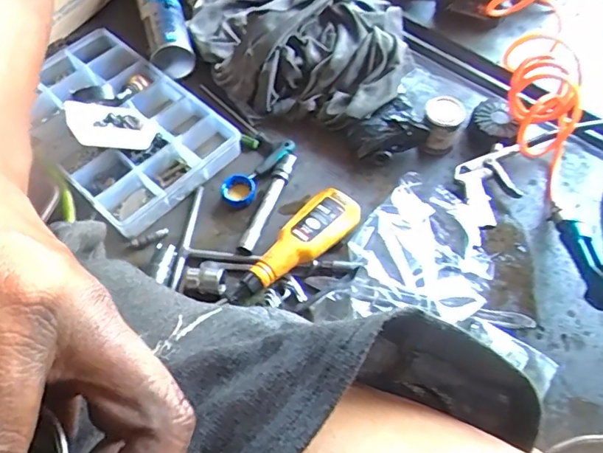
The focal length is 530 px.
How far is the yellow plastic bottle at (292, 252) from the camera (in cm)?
61.6
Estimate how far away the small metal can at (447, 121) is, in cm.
69.4
